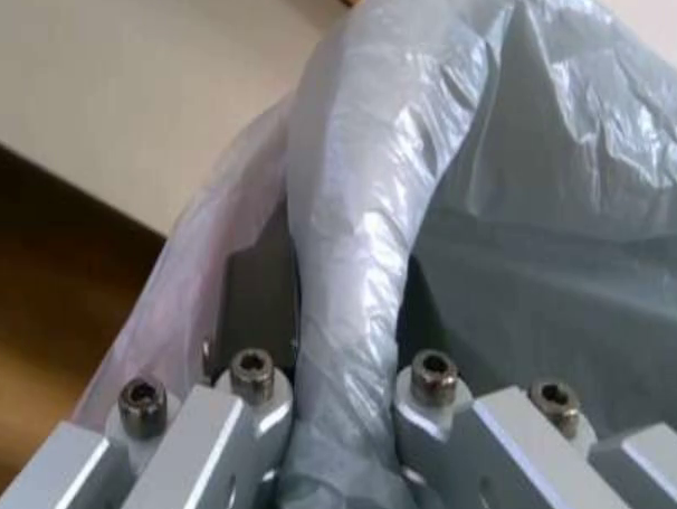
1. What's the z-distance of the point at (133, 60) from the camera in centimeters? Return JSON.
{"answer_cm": 26.3}
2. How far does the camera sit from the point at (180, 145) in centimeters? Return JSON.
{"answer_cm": 29.3}
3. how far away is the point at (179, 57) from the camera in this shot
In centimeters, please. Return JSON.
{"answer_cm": 26.8}
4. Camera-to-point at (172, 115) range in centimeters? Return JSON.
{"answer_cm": 28.3}
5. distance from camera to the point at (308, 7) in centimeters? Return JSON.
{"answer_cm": 27.1}
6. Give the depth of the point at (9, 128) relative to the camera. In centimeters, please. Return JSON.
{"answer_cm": 26.3}
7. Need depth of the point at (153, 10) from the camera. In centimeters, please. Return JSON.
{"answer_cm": 25.3}
